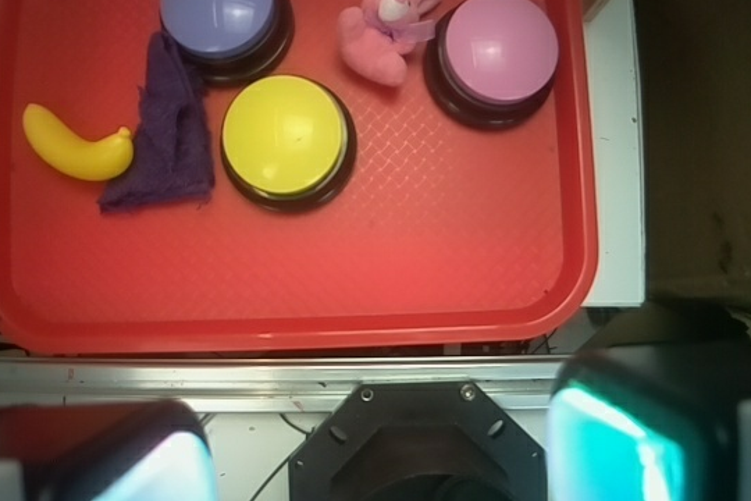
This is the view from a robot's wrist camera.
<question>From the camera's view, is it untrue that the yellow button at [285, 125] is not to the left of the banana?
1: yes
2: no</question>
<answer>2</answer>
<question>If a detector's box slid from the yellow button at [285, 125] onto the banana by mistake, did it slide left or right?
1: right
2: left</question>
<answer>2</answer>
